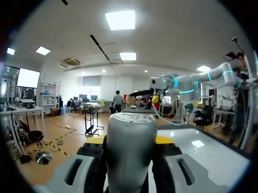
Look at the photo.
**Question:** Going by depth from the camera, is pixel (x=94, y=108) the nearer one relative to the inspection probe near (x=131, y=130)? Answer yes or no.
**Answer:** No.

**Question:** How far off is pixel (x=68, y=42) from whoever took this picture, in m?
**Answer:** Roughly 1.606 m.

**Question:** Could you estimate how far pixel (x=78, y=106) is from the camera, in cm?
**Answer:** Roughly 439.0 cm.

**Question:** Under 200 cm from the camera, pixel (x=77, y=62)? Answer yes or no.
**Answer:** No.

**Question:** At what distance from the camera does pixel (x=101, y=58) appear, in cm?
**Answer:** Roughly 320.9 cm.

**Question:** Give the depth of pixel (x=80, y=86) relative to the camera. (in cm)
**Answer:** Roughly 505.7 cm.

